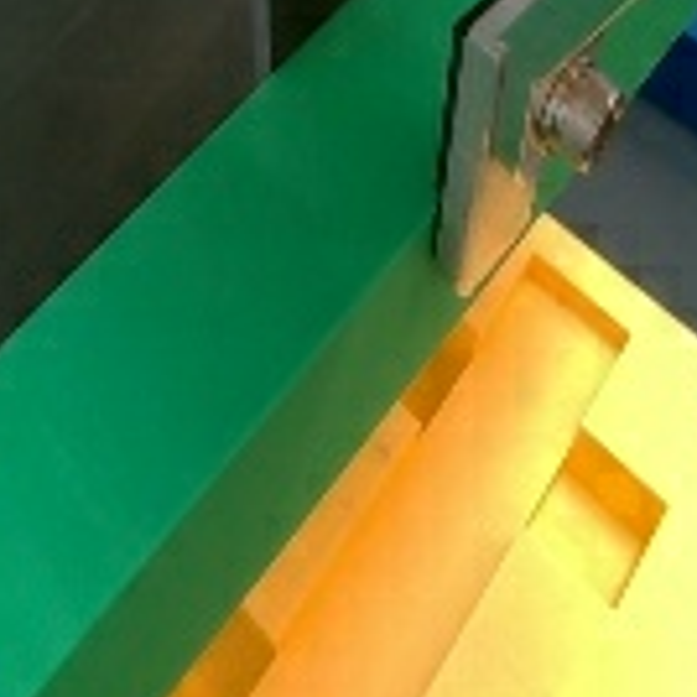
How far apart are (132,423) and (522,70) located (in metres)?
0.065

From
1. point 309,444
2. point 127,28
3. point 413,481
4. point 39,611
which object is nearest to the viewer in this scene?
point 39,611

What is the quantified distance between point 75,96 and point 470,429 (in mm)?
183

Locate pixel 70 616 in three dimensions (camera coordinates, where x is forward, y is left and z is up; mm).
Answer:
(106, 36, -26)

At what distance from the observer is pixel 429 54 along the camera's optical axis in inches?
5.73

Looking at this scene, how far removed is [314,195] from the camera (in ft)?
0.435

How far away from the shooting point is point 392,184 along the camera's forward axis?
0.133m

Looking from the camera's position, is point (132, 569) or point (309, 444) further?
point (309, 444)

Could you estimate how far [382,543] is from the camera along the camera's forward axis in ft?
0.851

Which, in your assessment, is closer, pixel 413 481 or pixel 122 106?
pixel 413 481

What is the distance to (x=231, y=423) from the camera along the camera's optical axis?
0.384 ft

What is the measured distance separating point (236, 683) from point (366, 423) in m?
0.134

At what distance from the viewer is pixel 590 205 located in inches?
14.38

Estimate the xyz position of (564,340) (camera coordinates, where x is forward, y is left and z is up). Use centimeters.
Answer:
(28.6, -7.5, 0.2)

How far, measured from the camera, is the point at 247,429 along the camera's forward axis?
0.117 m

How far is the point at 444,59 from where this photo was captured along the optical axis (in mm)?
145

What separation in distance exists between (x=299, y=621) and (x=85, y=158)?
16.7 centimetres

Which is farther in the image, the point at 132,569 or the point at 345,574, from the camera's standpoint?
the point at 345,574

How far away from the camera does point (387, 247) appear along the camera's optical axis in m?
0.128

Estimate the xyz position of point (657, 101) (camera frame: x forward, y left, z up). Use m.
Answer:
(0.384, -0.146, 0.088)

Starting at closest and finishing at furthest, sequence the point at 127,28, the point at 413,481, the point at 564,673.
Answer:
the point at 564,673
the point at 413,481
the point at 127,28

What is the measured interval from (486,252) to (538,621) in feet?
0.452

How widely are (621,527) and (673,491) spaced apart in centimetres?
2.4
